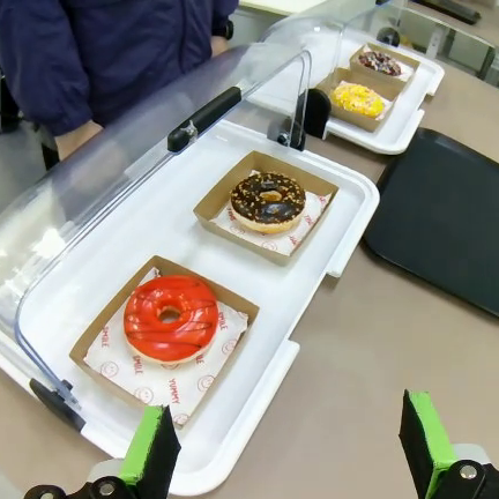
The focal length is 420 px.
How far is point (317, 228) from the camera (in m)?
0.499
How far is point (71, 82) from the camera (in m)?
0.492
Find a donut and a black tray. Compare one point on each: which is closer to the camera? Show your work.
Donut: pixel (170, 314), depth ≈ 41.2 cm
Black tray: pixel (453, 222), depth ≈ 56.4 cm
Comparison: 41.2 < 56.4
Closer: donut
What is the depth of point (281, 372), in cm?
38.5
